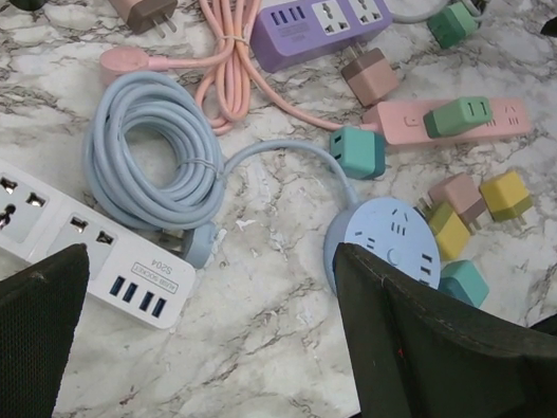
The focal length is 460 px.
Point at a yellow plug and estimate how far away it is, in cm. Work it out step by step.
Position in the image: (445, 222)
Endpoints: (440, 204), (459, 255)
Size in the image = √((459 − 440)² + (255 − 204)²) = 54 px
Actual size ≈ 5.1 cm
Distance from the camera = focal length × actual size / size in the image = 460 × 5.1 / 54 = 43.4 cm
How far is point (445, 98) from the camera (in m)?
0.523
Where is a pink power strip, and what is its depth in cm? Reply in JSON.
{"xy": [395, 115], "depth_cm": 44.4}
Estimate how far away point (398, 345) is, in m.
0.095
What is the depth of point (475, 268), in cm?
44.1
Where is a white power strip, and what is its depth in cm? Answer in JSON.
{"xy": [6, 206], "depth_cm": 28.2}
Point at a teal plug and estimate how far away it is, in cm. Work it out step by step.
Position in the image: (355, 145)
Endpoints: (331, 153), (384, 153)
Size in the image = 384 − 331 = 53 px
Actual size ≈ 5.0 cm
Distance from the camera = focal length × actual size / size in the image = 460 × 5.0 / 53 = 43.4 cm
